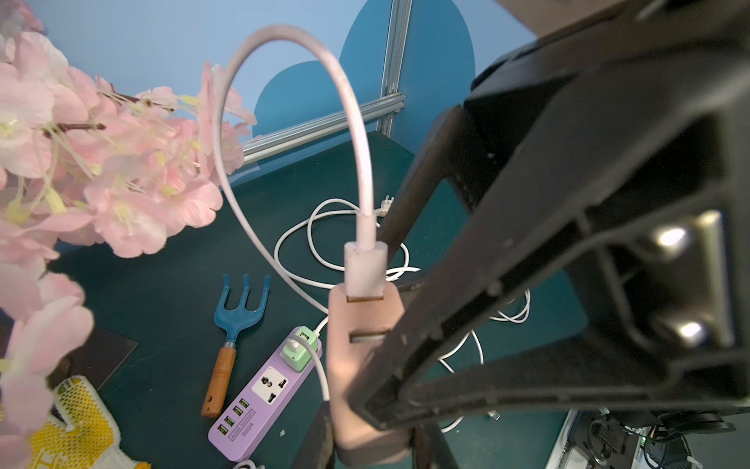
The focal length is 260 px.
- alignment offset from the tool axis to the purple power strip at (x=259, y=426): Left 12.7 cm, then down 21.2 cm
- tool tip to the purple power strip along axis: 12.4 cm
- lateral correction for the green adapter: Left
- fingertip approach distance the green adapter: 17.9 cm
